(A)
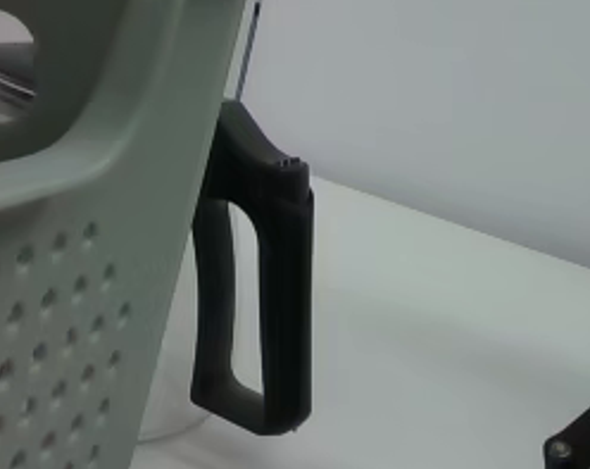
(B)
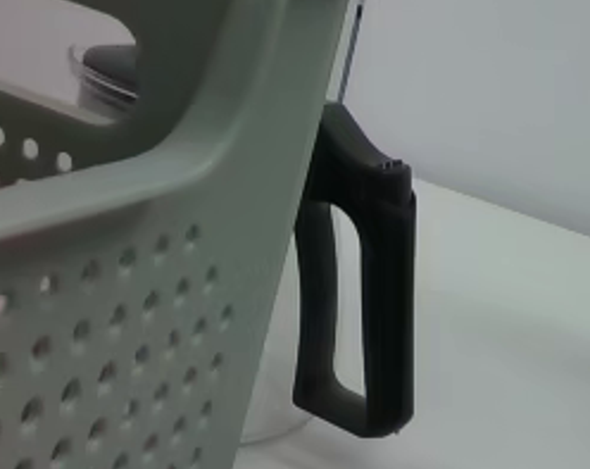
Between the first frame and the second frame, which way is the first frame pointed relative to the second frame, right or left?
right

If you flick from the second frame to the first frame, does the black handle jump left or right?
left

